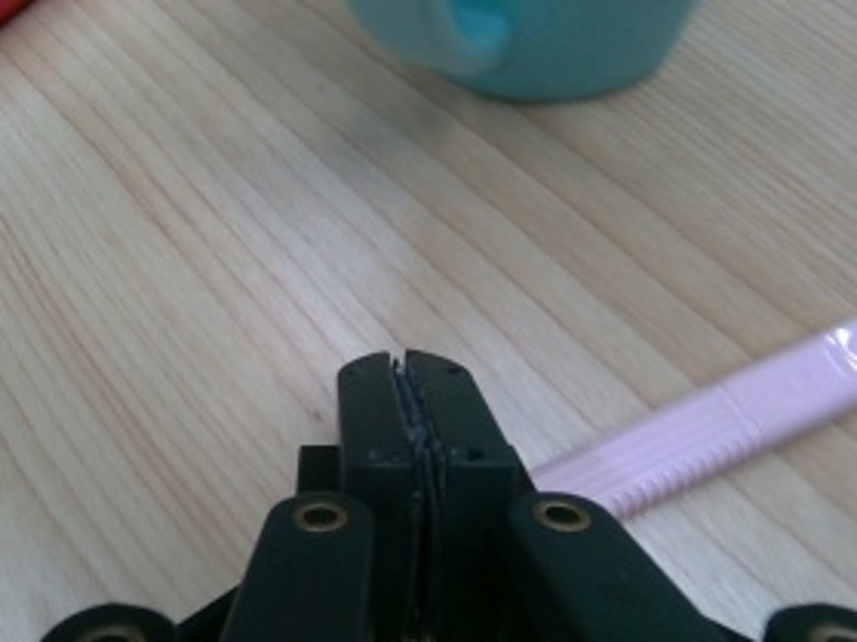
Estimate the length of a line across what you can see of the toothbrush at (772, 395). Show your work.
Physical size ≈ 1.3 cm
Edge pixels: (756, 362), (791, 434)
Size in pixels = √((791 − 756)² + (434 − 362)²) = 80 px
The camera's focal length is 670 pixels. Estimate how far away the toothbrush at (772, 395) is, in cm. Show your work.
Depth = focal length × physical size / size in pixels = 670 × 1.3 / 80 = 10.9 cm
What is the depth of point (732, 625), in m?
0.097
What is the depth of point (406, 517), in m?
0.075
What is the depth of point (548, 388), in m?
0.116
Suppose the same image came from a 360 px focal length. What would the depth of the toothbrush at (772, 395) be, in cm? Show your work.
Depth = focal length × physical size / size in pixels = 360 × 1.3 / 80 = 5.8 cm
